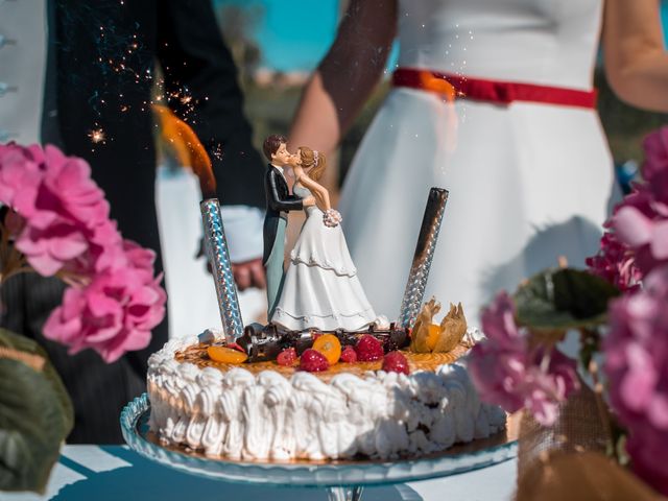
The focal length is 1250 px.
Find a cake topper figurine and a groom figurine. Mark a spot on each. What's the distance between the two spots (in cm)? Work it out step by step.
Cake topper figurine: at (313, 254), depth ≈ 103.3 cm
Groom figurine: at (277, 214), depth ≈ 103.9 cm
Gap across the image ≈ 4.5 cm
Depth gap = 103.9 - 103.3 = 0.6 cm
Total distance = √(gap across the image² + depth gap²) = √(4.5² + 0.6²) = 4.5 cm
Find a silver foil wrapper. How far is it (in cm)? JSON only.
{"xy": [221, 268], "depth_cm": 101.0}
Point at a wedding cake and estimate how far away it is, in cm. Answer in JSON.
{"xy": [314, 401], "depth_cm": 87.8}
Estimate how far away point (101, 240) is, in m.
0.704
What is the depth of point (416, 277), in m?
1.050
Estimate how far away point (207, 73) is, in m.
1.284
